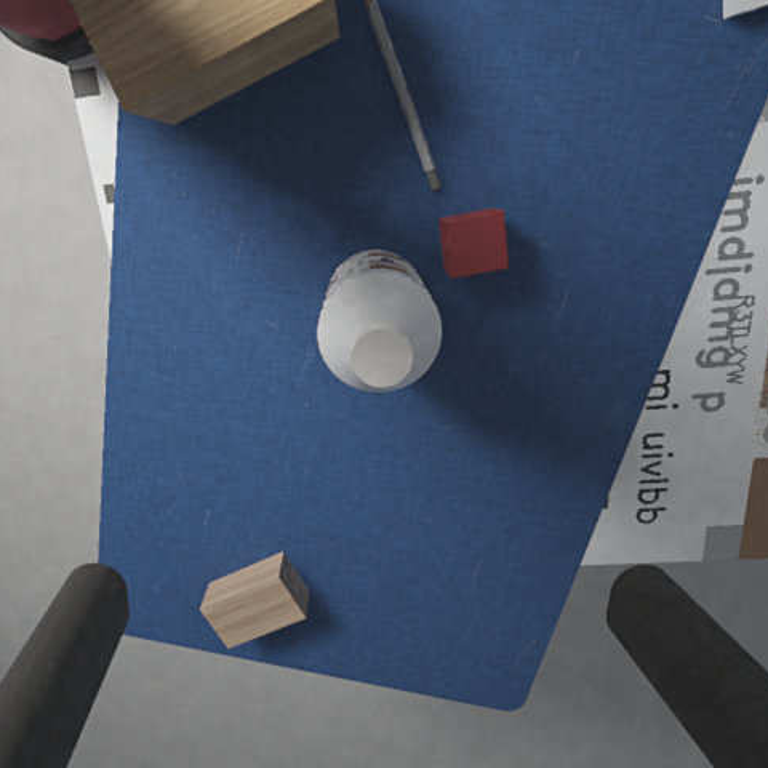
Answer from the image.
finger alignment to the block near (256,600)	0.05 m to the left; 0.23 m down
the pencil L/R of the jaws	right
the bottle separation from fingertips	0.19 m
left-right and up-down from the gripper's centerline to the cube near (474,242)	0.10 m to the right; 0.07 m up
TCP to the pencil along tool axis	0.29 m
fingertip-to-block near (197,47) distance	0.29 m
